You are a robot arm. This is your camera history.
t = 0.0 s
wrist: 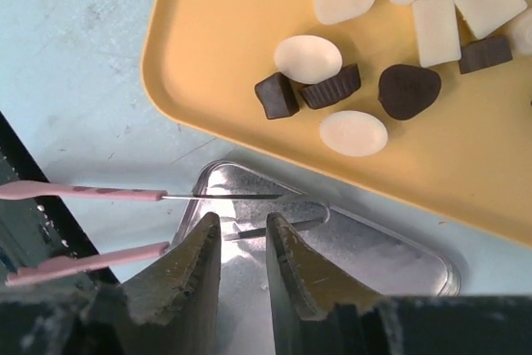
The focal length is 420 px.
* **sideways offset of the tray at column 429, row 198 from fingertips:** 0.118 m right
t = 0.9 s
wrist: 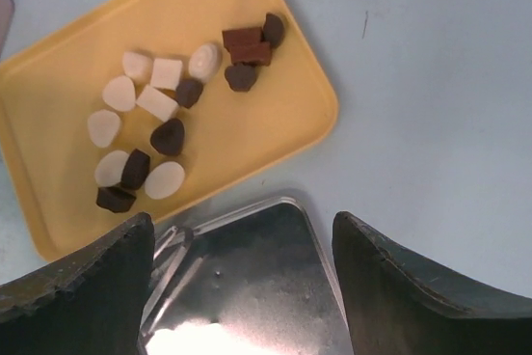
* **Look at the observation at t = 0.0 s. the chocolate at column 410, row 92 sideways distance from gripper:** 0.095 m right
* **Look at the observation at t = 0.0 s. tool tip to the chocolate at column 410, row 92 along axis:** 0.101 m
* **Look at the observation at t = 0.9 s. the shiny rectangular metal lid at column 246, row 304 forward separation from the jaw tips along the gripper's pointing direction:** 0.054 m
